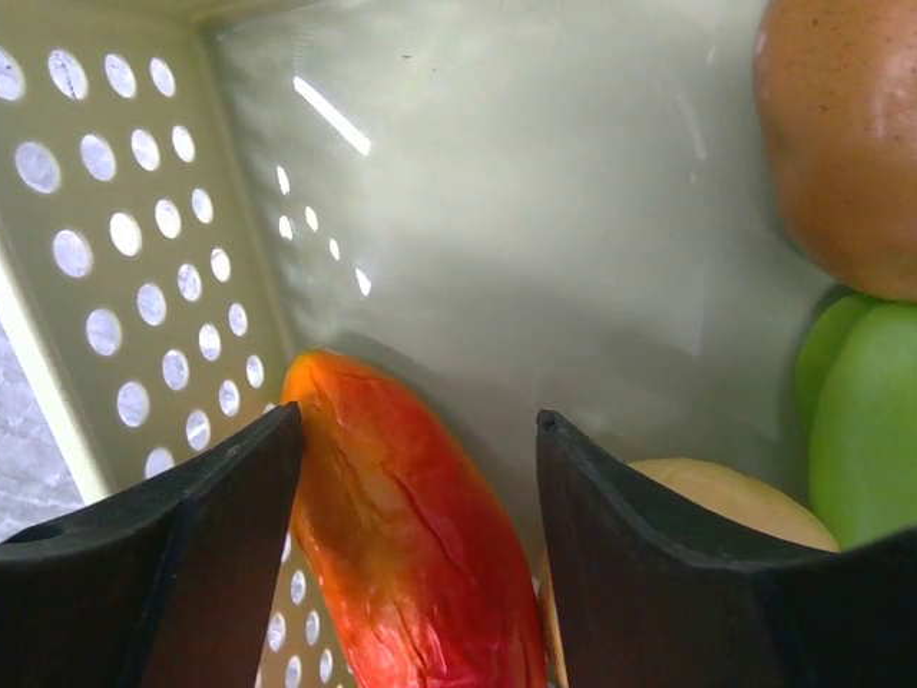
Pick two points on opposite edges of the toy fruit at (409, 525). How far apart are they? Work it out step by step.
Physical size ≈ 4.7 cm
Opposite edges: (311, 568), (490, 491)
Size in the image = sqrt((490 - 311)^2 + (568 - 491)^2) = 195 px
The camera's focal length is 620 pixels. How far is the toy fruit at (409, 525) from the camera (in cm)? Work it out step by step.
Depth = focal length * physical size / size in the image = 620 * 4.7 / 195 = 14.9 cm
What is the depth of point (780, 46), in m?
0.115
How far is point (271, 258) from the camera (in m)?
0.176
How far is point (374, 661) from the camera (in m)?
0.141
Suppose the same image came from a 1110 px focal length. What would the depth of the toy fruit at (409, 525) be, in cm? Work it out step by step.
Depth = focal length * physical size / size in the image = 1110 * 4.7 / 195 = 26.8 cm
